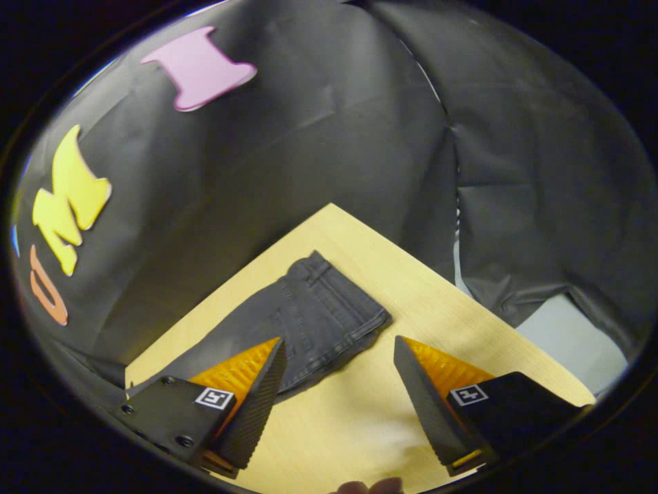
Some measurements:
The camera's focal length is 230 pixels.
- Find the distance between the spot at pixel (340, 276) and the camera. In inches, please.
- 10.5 in
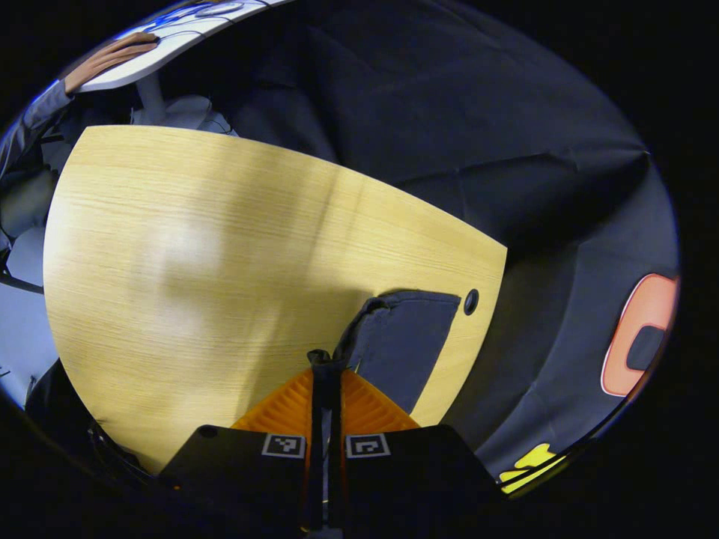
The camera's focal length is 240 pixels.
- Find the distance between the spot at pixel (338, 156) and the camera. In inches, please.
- 31.7 in
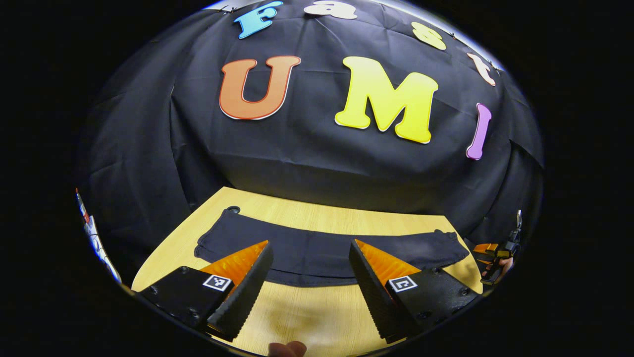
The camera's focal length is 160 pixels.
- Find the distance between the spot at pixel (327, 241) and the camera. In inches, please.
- 17.4 in
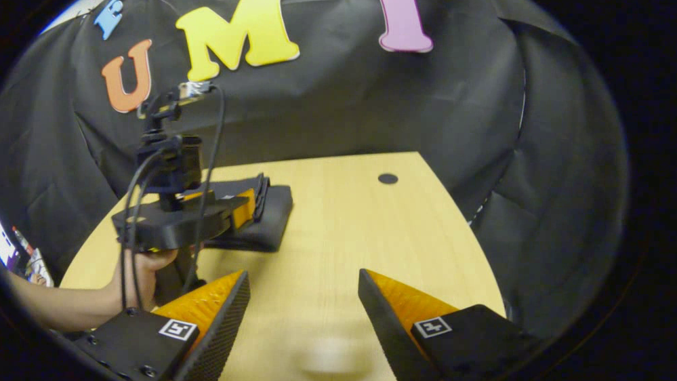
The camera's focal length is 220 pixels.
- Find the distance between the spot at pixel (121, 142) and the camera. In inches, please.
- 20.0 in
